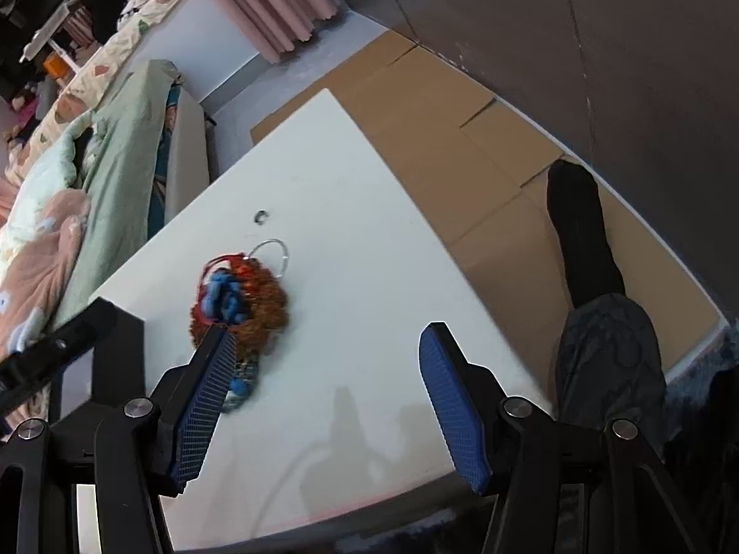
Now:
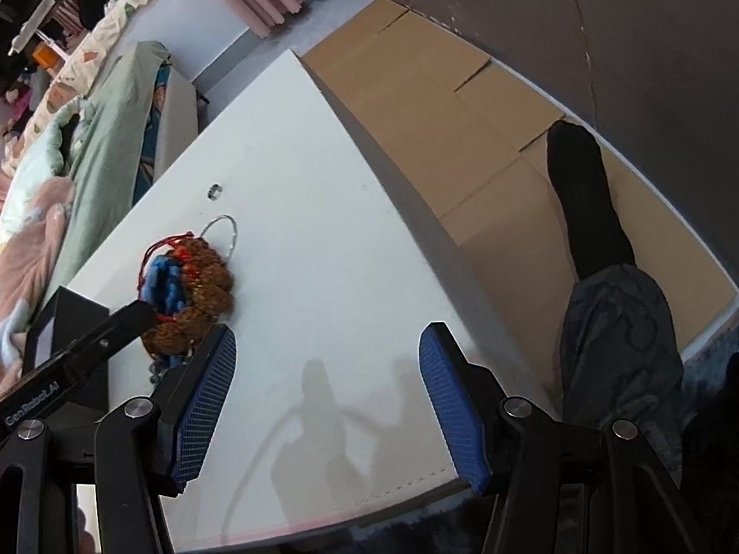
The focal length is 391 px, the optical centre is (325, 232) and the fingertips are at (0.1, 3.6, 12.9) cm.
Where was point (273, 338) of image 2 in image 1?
[319, 354]
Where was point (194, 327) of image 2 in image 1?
[256, 338]
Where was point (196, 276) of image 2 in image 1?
[255, 292]
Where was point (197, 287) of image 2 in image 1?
[256, 303]
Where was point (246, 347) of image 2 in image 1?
[295, 361]
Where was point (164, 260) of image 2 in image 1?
[225, 276]
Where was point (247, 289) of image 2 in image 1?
[300, 307]
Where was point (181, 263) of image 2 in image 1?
[242, 280]
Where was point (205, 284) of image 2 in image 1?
[265, 300]
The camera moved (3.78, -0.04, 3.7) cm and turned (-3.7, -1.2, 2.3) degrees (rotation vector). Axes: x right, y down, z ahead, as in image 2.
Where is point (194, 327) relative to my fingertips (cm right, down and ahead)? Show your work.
Same point in image 1: (256, 338)
Lens distortion: too large to triangulate
Depth ≈ 20.7 cm
Right of the camera ≈ -7.4 cm
Down from the camera ≈ 5.3 cm
Offset = (right, down, depth) − fingertips = (-7.4, 5.3, 20.7) − (0.1, 3.6, 12.9) = (-7.5, 1.7, 7.8) cm
Between the fingers? no
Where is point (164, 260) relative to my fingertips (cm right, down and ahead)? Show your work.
Same point in image 1: (225, 276)
Lens distortion: too large to triangulate
Depth ≈ 22.7 cm
Right of the camera ≈ -10.0 cm
Down from the camera ≈ 1.7 cm
Offset = (right, down, depth) − fingertips = (-10.0, 1.7, 22.7) − (0.1, 3.6, 12.9) = (-10.1, -1.9, 9.8) cm
Between the fingers? no
